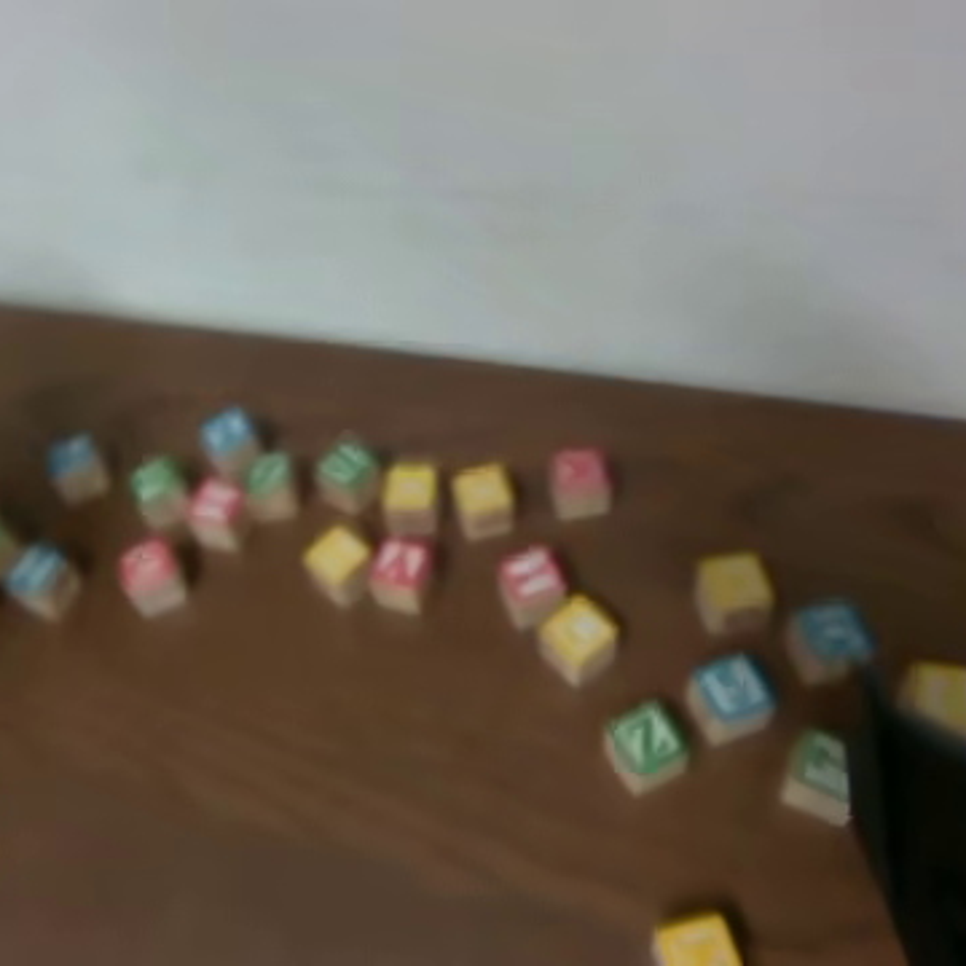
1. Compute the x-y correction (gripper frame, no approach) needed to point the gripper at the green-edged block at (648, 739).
It's 125 mm to the right and 224 mm down in the gripper's frame.
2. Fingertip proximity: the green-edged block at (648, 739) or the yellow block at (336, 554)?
Should be the green-edged block.
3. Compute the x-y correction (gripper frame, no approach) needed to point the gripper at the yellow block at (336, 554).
The sideways and vertical offset from the gripper's axis to the yellow block at (336, 554) is 35 mm to the left and 187 mm down.
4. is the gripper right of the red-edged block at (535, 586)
no
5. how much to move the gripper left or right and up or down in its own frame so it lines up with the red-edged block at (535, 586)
The alignment correction needed for the red-edged block at (535, 586) in gripper coordinates is 78 mm to the right and 186 mm down.
